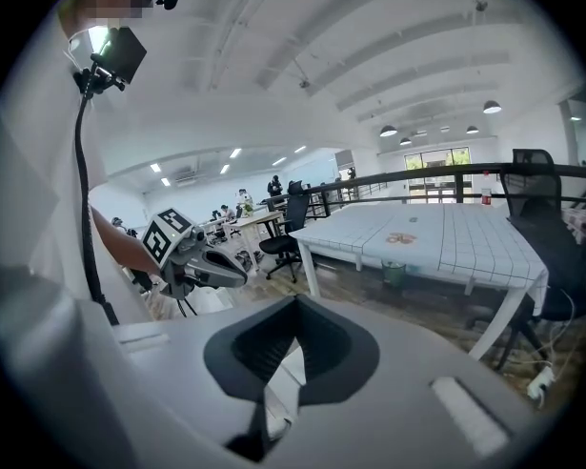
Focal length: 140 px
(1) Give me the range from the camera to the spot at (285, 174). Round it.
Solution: About 207 inches
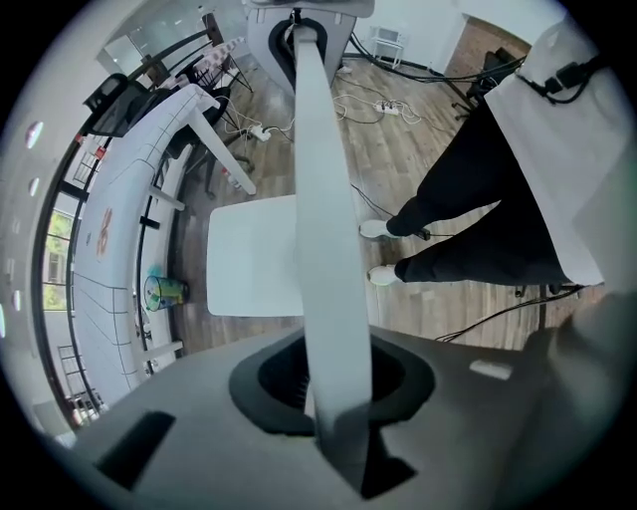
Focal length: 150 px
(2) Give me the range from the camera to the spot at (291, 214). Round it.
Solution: About 19 inches
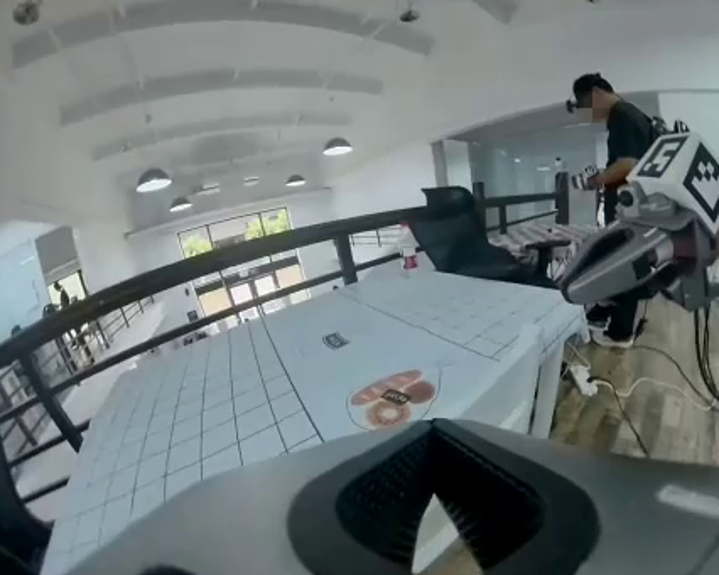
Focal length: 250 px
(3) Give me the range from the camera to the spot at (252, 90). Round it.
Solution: About 139 inches
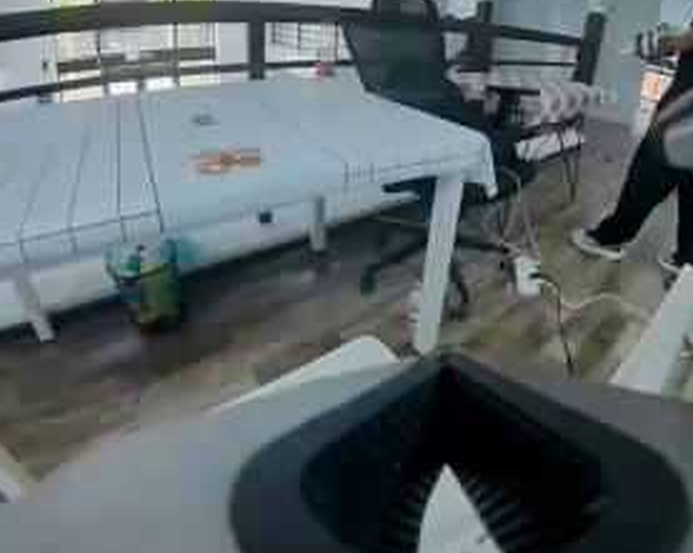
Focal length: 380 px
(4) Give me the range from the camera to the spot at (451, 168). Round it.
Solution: About 31 inches
